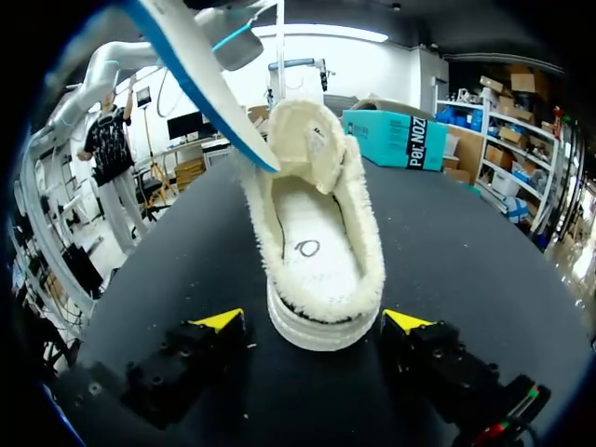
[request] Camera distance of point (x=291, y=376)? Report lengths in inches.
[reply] 3.8 in.
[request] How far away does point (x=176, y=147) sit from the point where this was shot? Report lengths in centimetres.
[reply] 216.3 cm.
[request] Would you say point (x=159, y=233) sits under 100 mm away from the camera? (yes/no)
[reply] No.
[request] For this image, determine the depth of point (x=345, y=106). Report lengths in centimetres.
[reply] 255.9 cm.
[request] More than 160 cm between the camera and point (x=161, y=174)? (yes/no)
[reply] Yes.
